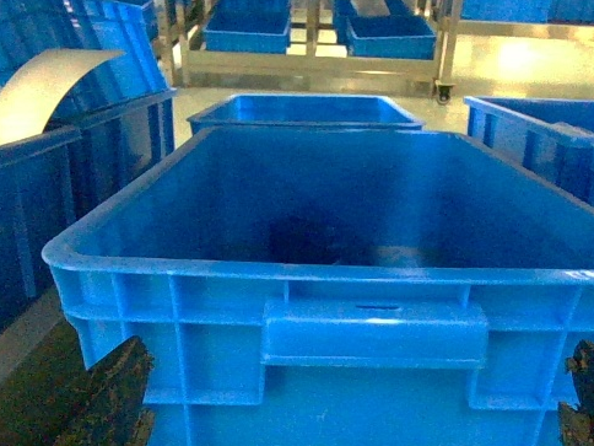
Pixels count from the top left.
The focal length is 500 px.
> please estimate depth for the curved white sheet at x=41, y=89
22.1 in
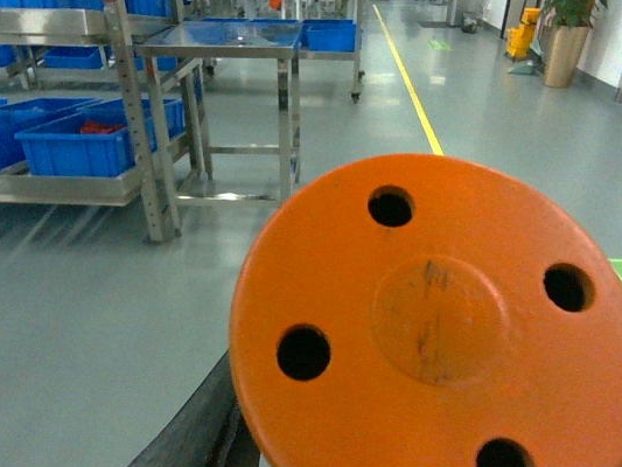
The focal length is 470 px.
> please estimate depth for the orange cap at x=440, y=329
3.0 in
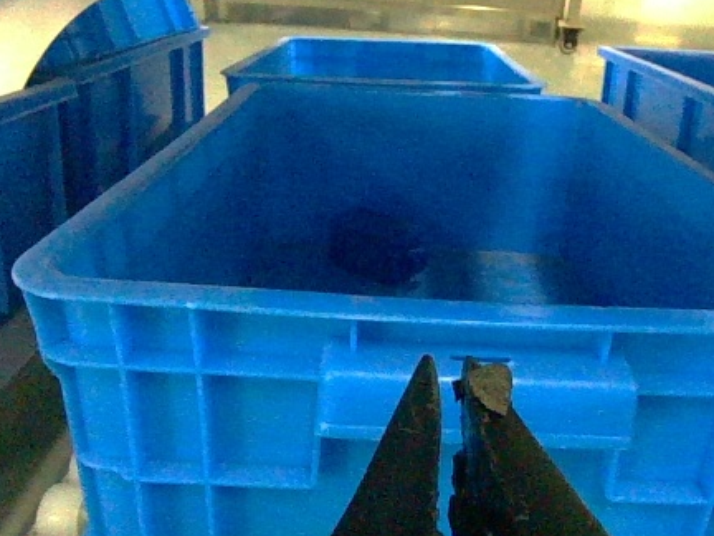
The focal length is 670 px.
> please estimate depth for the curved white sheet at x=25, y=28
21.1 in
